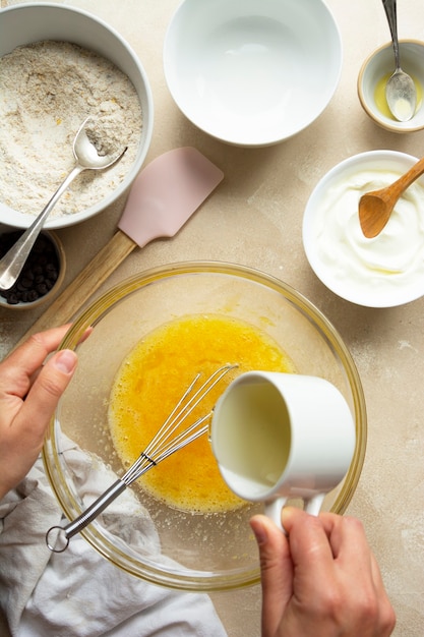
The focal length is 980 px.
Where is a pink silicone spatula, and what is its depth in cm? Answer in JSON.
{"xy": [141, 224], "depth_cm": 79.3}
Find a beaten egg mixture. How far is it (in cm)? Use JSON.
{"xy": [164, 391], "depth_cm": 75.9}
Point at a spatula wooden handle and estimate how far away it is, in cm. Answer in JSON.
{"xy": [83, 284], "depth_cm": 79.0}
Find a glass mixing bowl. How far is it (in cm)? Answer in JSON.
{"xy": [88, 429], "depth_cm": 77.6}
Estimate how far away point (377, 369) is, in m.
0.80
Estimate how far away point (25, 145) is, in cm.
77.4
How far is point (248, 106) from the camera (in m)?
0.80
